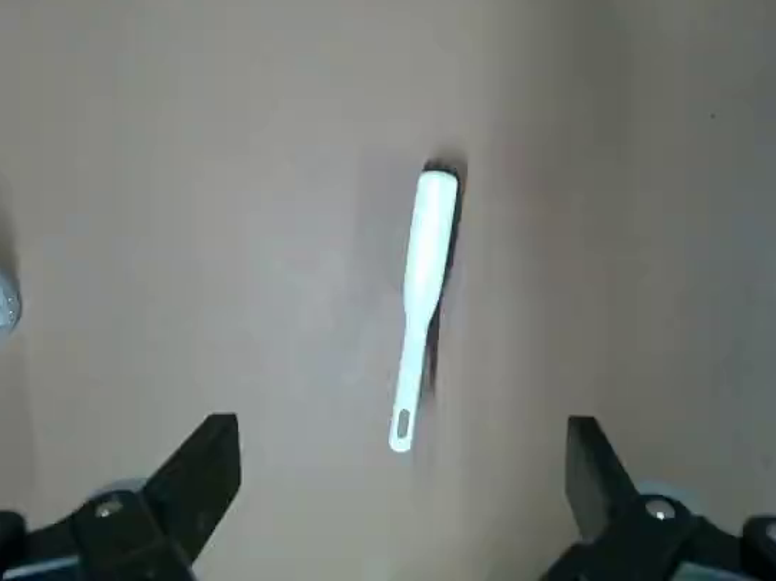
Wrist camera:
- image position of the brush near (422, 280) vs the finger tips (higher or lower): Higher.
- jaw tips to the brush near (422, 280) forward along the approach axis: 400 mm.
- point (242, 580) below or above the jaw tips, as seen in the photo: Below.
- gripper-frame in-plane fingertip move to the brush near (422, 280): 12 mm to the left; 36 mm down.
